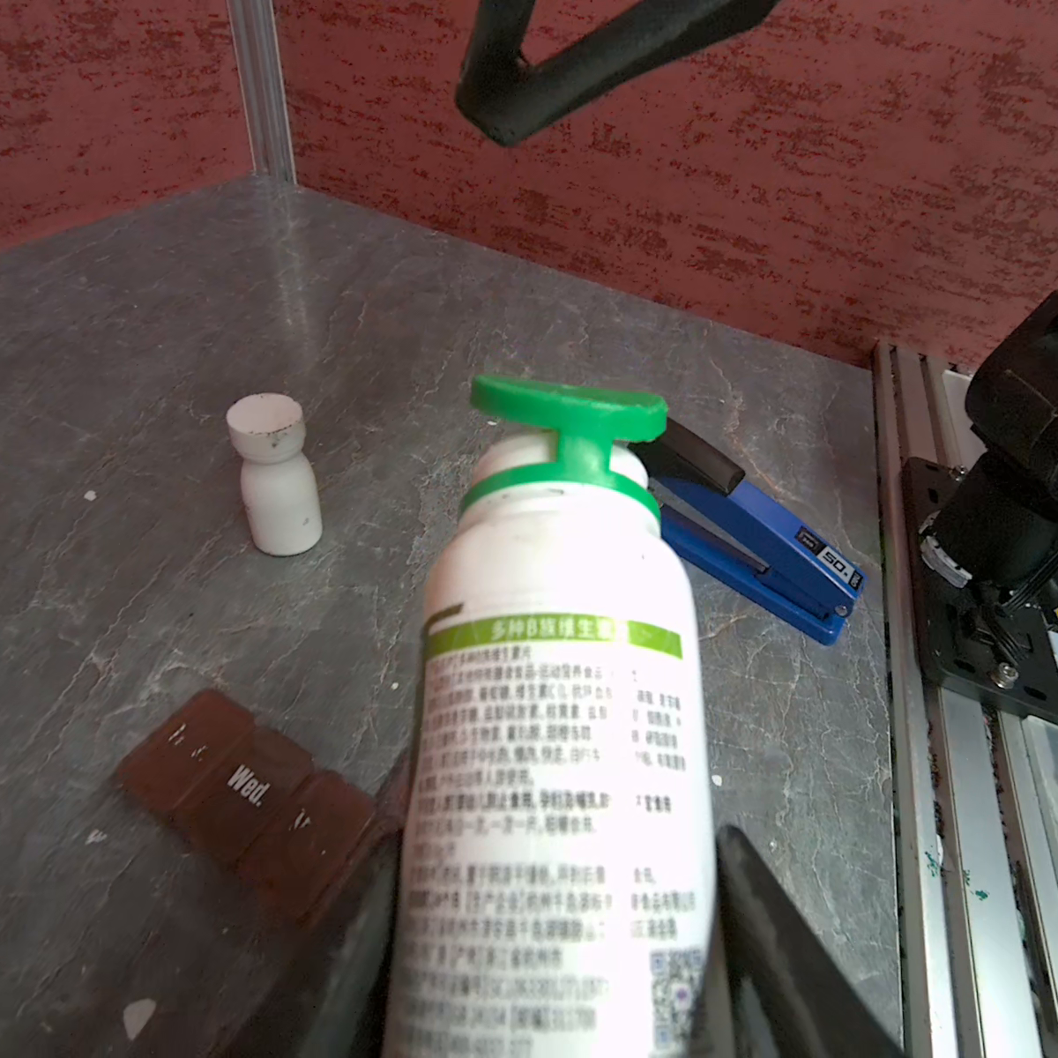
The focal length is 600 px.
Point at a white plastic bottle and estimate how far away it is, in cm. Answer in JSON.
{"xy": [560, 853], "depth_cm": 7.2}
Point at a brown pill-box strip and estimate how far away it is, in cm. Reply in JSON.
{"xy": [219, 773], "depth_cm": 21.2}
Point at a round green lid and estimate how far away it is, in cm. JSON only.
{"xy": [595, 416], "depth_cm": 10.4}
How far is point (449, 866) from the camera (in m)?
0.075
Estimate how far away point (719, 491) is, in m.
0.323
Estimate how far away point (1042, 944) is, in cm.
23.5
